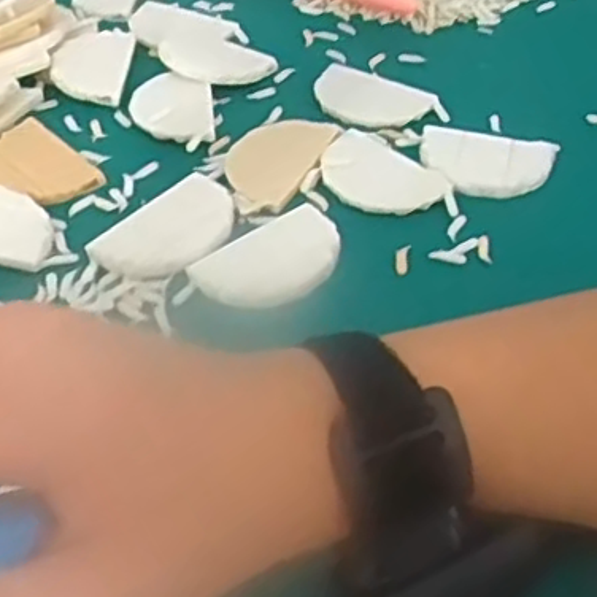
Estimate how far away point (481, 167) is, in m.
0.452
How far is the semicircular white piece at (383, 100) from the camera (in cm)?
49.9
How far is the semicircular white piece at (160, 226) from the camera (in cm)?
41.2
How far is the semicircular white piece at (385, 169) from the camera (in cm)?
44.6
